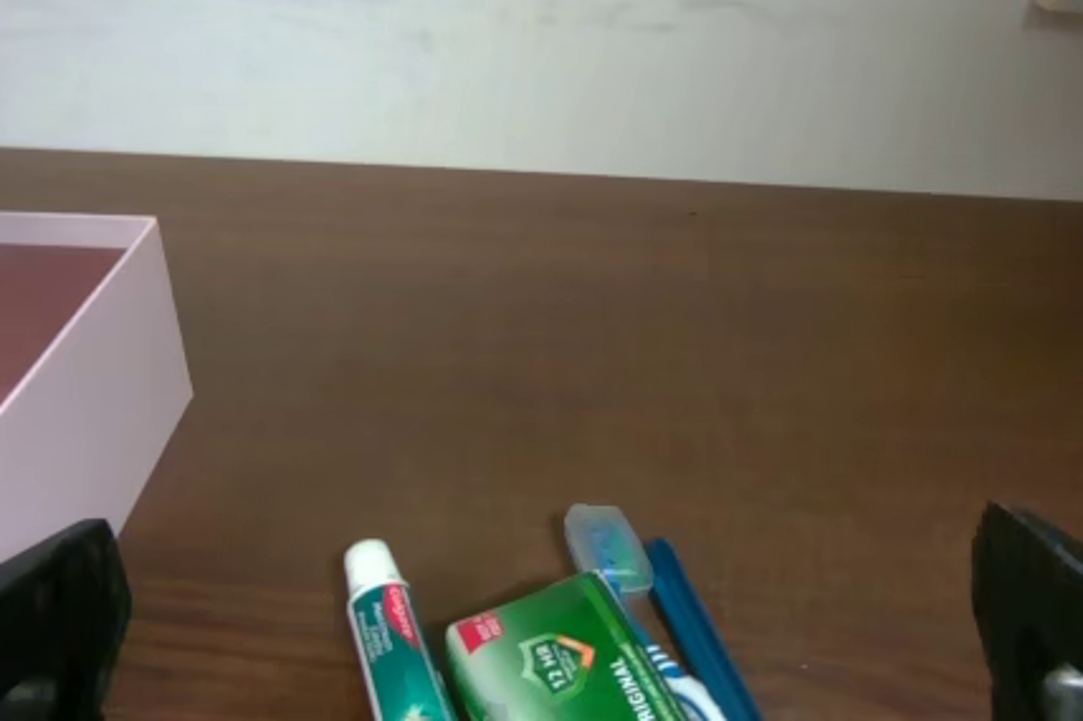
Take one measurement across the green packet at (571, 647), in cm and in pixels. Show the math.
Physical span ≈ 5.8 cm
Edges: (449, 647), (641, 647)
Span in the image = 641 - 449 = 192 px
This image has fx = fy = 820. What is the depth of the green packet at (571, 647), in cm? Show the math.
Distance = focal length * physical span / span in the image = 820 * 5.8 / 192 = 24.8 cm
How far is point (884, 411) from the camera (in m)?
0.398
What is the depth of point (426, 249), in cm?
52.1
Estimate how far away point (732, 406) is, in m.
0.397
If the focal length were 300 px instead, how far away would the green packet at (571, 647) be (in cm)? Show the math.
Distance = focal length * physical span / span in the image = 300 * 5.8 / 192 = 9.1 cm
